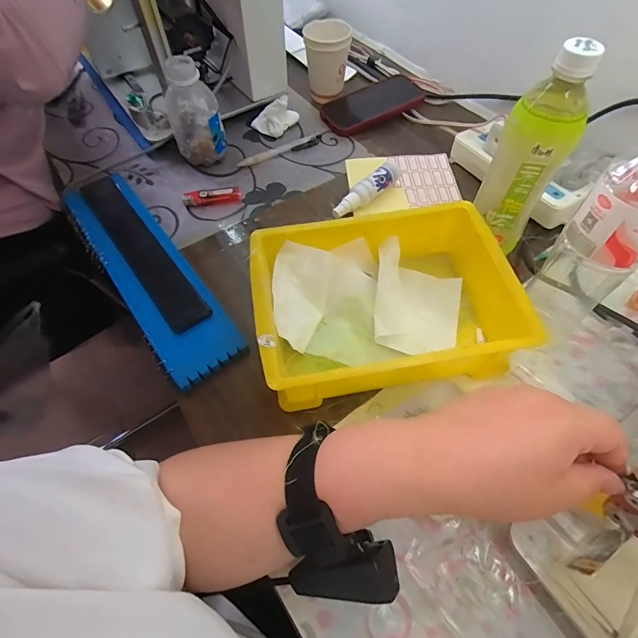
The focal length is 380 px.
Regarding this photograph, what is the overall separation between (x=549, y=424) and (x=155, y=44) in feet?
1.935

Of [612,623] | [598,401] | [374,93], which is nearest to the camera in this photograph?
[612,623]

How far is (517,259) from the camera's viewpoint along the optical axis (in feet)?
1.539

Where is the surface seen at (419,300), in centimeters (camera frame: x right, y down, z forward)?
(10.8, -1.9, 41.5)

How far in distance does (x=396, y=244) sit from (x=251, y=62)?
378mm

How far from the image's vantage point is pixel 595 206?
27.5 cm

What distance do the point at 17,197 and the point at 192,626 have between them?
585 millimetres

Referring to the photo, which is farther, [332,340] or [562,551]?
[332,340]

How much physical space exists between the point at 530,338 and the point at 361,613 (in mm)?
257

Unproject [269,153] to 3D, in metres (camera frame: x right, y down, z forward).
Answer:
(-0.072, -0.243, 0.565)

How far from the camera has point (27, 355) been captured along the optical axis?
0.633m

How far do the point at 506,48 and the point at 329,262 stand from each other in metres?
0.464

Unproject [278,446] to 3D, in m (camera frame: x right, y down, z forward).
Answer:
(-0.029, 0.090, 0.273)

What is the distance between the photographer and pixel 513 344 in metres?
0.330

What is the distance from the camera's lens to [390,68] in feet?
2.271

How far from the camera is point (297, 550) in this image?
0.784 feet

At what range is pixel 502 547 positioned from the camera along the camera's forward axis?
31.1cm

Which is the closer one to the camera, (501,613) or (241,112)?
(501,613)

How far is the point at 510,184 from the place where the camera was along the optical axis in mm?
371

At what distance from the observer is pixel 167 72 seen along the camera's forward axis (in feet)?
1.639

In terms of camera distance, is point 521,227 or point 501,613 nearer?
point 501,613

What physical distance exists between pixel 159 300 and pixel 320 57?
447 mm

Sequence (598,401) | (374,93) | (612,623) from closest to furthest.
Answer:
(612,623) → (598,401) → (374,93)
